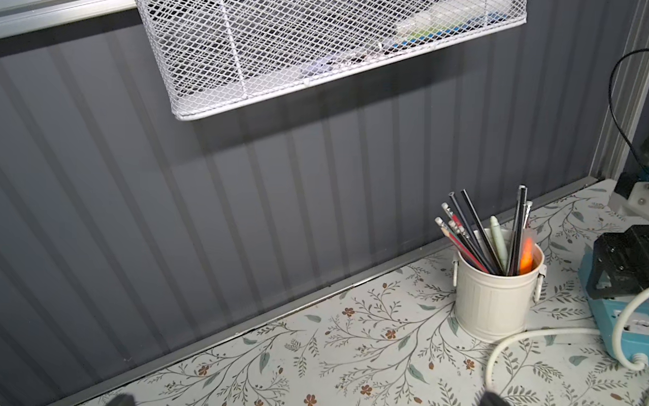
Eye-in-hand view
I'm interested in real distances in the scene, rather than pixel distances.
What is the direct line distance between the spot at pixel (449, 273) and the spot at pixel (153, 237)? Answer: Best guess: 0.466 metres.
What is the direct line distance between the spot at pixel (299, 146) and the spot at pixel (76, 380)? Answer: Best guess: 0.499 metres.
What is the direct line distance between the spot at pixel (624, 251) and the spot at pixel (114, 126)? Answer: Best guess: 0.609 metres.
